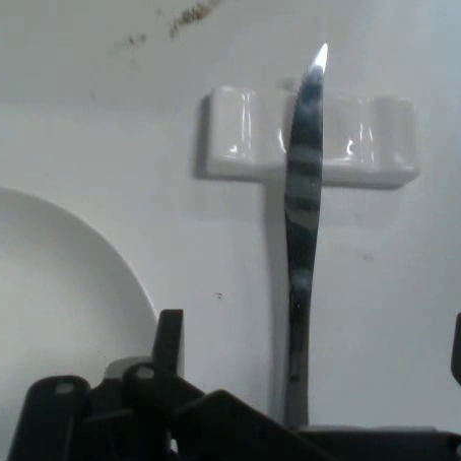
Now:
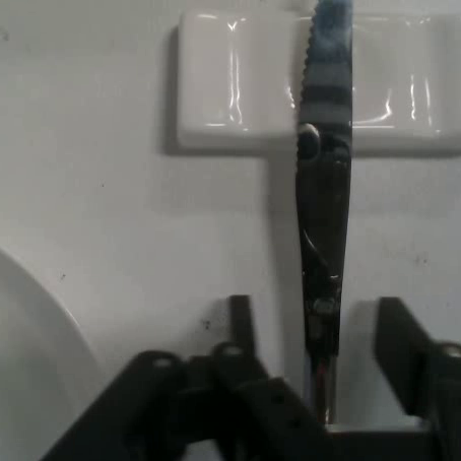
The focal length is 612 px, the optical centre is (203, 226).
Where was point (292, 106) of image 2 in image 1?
[284, 150]
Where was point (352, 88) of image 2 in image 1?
[322, 139]
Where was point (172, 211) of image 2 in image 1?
[199, 217]
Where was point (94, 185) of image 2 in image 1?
[147, 196]
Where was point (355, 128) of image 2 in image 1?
[324, 164]
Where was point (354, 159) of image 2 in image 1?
[323, 187]
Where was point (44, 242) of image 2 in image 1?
[111, 233]
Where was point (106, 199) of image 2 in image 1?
[154, 206]
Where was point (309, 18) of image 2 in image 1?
[295, 94]
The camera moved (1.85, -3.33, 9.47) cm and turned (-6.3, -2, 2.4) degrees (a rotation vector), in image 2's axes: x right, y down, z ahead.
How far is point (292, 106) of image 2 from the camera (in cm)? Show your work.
Match in image 1: (284, 150)
Lens distortion: small
Corrected for the turn = (284, 150) rotated by (6.3, 2, -2.4) degrees = (303, 76)
Parallax in y = 76 - 106 = -30 px
Pixels from centre = 76 - 226 = -150 px
Depth = (focal length * move down - pixels from centre * move ahead) / parallax = (612 * (-3.33) - (-150) * 9.47) / (-30) = (-2037.96 - (-1420.5)) / (-30) = -617.46 / (-30) = 20.6 cm
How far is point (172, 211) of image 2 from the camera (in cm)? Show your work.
Match in image 1: (199, 217)
Lens distortion: small
Corrected for the turn = (199, 217) rotated by (6.3, 2, -2.4) degrees = (219, 149)
Parallax in y = 149 - 211 = -62 px
Pixels from centre = 149 - 226 = -77 px
Depth = (focal length * move down - pixels from centre * move ahead) / parallax = (612 * (-3.33) - (-77) * 9.47) / (-62) = (-2037.96 - (-729.19)) / (-62) = -1308.77 / (-62) = 21.1 cm
